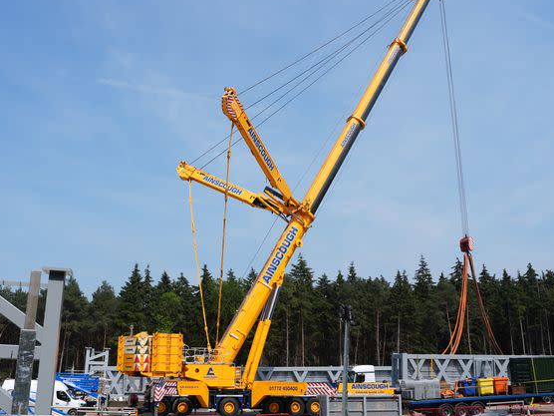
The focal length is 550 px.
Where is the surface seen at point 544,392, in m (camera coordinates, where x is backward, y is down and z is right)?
(-29.71, 9.88, 14.33)

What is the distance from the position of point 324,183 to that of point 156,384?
44.4 feet

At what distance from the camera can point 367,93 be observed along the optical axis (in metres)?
31.9

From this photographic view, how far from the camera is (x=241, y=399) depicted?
27392mm

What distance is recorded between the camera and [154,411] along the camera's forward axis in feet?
84.9

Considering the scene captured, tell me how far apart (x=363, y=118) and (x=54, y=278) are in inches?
915

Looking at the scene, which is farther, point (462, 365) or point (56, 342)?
point (462, 365)

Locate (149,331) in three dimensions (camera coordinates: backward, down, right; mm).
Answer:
(-72443, 16509, -17002)

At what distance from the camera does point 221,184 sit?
2810 cm

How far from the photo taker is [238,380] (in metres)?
27.3

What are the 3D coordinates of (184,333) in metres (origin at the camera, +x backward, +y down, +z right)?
(-78.37, 18.11, -13.33)

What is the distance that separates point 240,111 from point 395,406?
15422 millimetres

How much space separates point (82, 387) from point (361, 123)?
23.9 metres

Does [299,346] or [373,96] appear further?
[299,346]

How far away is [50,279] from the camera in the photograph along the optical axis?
11.3 meters

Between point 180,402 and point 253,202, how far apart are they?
1064cm

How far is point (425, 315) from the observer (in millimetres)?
80416

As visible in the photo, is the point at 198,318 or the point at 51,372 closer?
the point at 51,372

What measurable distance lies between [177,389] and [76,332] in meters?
58.6

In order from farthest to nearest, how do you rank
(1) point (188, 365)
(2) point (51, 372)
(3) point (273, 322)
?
(3) point (273, 322) > (1) point (188, 365) > (2) point (51, 372)

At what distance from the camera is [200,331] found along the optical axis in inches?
3088

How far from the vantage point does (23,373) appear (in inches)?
411

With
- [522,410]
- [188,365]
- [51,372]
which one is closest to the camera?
[51,372]
